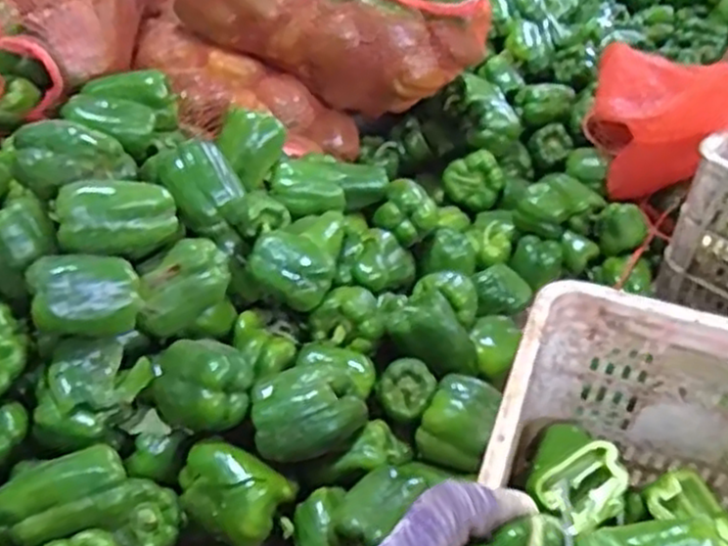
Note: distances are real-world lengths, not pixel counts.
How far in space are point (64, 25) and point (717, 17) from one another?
1574 mm

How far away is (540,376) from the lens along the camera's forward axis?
82.9 centimetres

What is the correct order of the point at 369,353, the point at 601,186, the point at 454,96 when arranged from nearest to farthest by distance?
the point at 369,353, the point at 601,186, the point at 454,96

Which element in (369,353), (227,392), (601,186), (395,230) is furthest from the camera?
(601,186)

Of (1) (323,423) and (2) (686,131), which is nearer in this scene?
(1) (323,423)

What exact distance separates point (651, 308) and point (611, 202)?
51.1 centimetres

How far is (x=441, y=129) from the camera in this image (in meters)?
1.392

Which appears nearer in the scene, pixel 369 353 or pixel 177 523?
pixel 177 523

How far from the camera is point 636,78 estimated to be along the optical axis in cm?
127.3

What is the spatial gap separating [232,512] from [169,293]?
9.70 inches

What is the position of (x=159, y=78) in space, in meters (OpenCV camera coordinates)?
(-0.285, -0.271, 1.082)

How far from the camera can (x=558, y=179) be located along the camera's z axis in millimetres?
1226

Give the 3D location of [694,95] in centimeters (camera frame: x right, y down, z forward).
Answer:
(47.2, -25.3, 108.1)

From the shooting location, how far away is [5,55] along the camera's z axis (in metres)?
1.067

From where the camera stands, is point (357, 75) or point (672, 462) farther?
point (357, 75)

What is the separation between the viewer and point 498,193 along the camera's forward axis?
4.133ft

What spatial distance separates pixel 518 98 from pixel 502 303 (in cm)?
46.9

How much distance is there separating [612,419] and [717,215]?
371 mm

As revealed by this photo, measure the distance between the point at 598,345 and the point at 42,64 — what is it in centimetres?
84.4

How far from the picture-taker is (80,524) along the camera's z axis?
2.230 ft

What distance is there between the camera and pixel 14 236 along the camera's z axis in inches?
31.27

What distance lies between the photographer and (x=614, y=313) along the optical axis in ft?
2.449

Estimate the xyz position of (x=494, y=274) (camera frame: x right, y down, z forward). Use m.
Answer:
(0.186, 0.002, 1.085)
